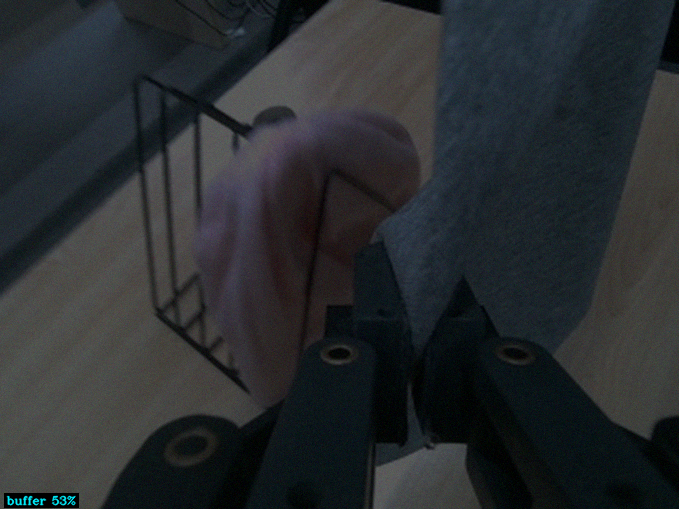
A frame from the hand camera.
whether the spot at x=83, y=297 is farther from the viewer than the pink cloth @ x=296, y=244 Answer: yes
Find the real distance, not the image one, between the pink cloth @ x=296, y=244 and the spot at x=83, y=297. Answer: 0.287 metres
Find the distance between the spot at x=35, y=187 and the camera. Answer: 1.374 metres
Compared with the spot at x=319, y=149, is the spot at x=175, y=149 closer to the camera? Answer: no
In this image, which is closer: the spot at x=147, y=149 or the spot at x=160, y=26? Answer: the spot at x=147, y=149
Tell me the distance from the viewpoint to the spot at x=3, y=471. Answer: 0.345 metres
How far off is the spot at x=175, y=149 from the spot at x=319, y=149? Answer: 0.353 metres
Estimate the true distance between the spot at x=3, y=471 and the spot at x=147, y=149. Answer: 1.189 metres
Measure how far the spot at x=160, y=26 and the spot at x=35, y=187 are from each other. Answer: 0.793 metres
